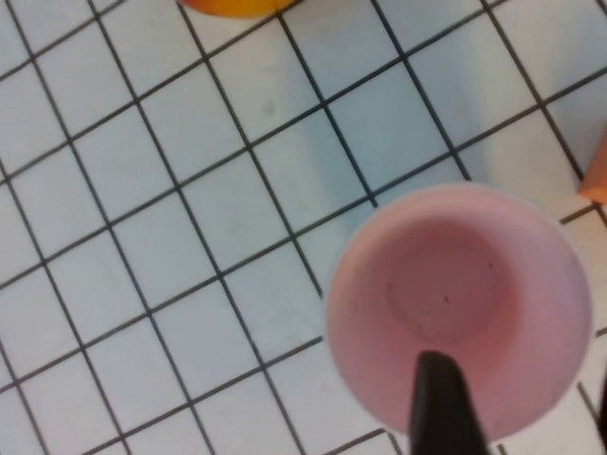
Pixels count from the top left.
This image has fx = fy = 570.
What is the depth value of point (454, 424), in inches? 3 in
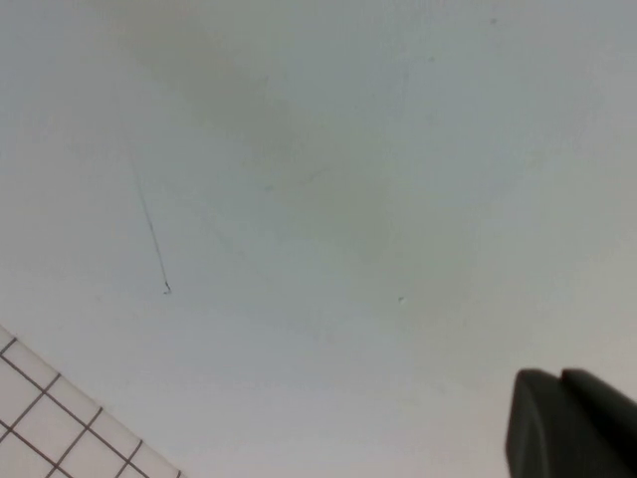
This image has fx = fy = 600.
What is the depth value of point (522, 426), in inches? 4 in
